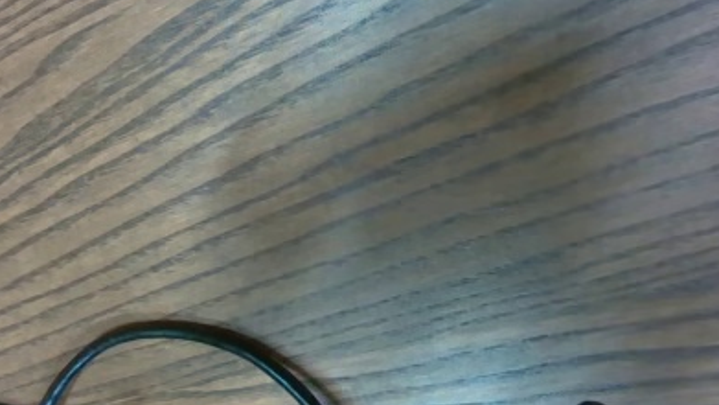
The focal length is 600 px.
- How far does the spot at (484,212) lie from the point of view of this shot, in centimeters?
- about 16.5 centimeters
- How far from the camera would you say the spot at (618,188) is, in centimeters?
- about 15.8 centimeters
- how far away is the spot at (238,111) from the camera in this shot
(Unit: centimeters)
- about 16.7 centimeters
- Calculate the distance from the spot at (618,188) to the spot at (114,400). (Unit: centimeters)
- about 17.4 centimeters
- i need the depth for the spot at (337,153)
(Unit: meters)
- about 0.166 meters
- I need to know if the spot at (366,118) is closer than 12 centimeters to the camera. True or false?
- false
